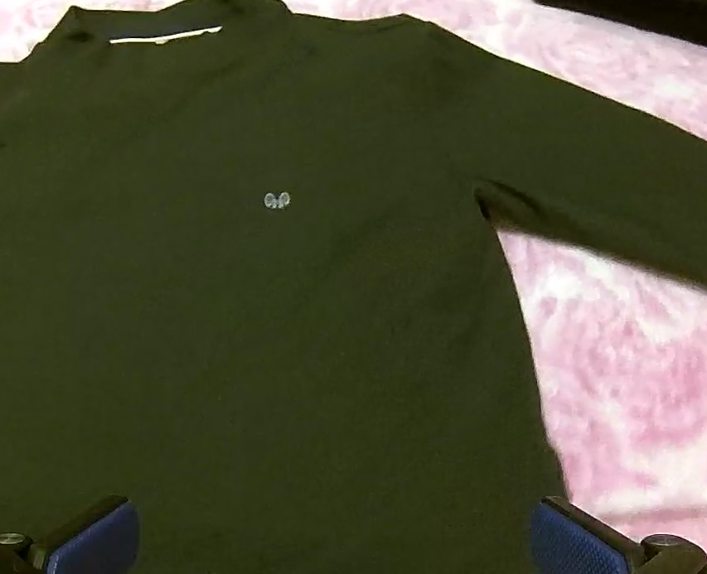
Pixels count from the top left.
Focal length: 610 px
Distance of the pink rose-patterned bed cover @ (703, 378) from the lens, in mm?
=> 413 mm
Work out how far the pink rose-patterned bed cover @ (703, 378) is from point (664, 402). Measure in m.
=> 0.043 m
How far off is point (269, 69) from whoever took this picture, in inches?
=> 19.8 in
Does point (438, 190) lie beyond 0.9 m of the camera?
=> Nope
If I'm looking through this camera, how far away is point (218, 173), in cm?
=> 45.8 cm
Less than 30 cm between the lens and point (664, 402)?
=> Nope
